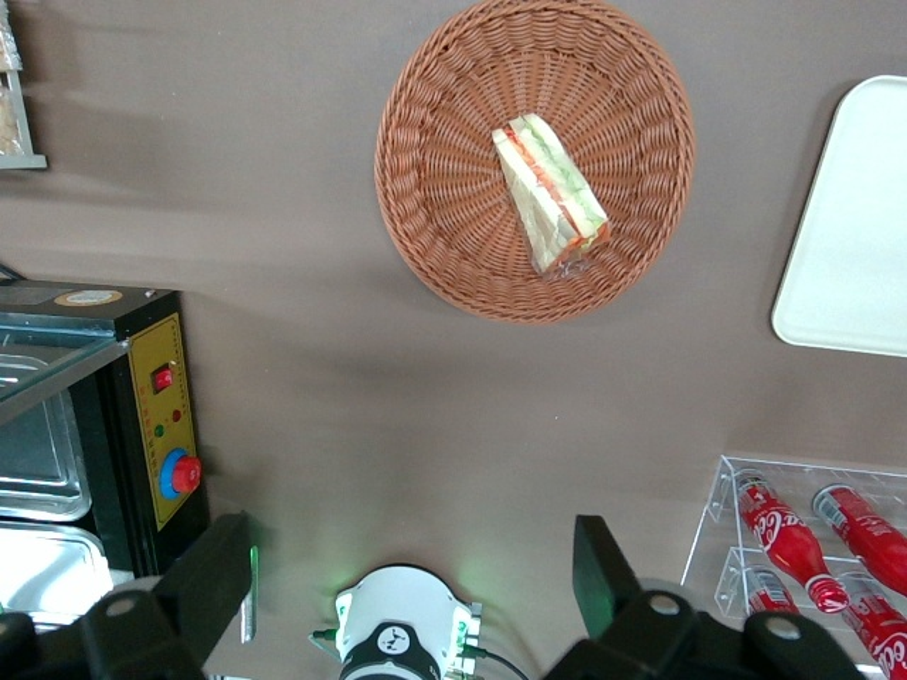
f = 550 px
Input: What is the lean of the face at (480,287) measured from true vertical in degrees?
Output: 31
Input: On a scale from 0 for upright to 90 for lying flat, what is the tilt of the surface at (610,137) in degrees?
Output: 90
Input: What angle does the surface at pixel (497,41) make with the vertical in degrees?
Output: 33
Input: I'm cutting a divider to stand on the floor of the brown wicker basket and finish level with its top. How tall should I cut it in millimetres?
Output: 46
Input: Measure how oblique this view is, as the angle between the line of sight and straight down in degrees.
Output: 20
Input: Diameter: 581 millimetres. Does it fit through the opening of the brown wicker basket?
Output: No.
